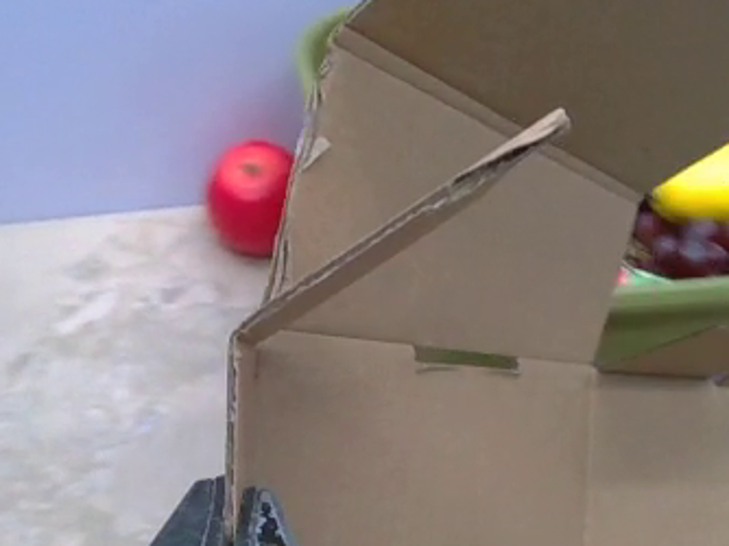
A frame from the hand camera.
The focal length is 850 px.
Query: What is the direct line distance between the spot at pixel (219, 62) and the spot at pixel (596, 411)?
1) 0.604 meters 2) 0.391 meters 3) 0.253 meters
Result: 2
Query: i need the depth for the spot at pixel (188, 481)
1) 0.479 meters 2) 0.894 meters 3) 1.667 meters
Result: 1
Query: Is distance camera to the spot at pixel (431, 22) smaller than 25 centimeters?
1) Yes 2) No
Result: 1
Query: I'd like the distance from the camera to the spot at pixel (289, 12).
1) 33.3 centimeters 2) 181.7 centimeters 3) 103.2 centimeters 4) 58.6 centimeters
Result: 4
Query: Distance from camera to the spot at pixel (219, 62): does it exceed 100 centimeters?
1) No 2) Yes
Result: 1
